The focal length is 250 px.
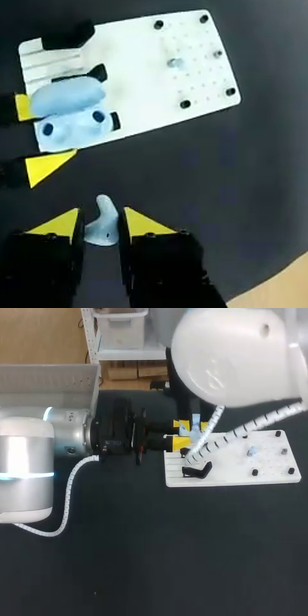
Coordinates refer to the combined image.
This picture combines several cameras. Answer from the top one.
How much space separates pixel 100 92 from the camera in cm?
14.5

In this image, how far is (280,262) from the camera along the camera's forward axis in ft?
1.352

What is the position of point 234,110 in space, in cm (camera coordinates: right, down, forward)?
(12.6, -6.4, 36.6)

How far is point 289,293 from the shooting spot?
1.108m

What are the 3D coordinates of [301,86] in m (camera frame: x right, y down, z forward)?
(0.295, -0.118, 0.414)

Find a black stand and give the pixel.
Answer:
(65, 36)

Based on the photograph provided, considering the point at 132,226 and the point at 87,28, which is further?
the point at 87,28

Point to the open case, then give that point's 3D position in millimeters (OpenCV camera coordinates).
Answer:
(67, 115), at (-54, -24, 148)

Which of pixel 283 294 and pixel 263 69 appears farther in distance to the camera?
pixel 283 294

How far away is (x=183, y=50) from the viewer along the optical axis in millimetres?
336

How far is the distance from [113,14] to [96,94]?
235mm

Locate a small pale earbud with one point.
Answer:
[101,219]

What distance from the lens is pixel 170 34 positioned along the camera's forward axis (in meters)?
0.330

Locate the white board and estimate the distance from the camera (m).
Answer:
[137,81], 0.318 m

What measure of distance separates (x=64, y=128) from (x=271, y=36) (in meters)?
0.422

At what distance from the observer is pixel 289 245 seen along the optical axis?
1.365ft

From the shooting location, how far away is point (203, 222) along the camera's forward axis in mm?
357

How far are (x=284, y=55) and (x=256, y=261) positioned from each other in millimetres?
376

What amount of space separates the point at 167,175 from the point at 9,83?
0.247 m

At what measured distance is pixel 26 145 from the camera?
0.286 meters

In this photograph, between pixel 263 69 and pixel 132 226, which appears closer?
pixel 132 226
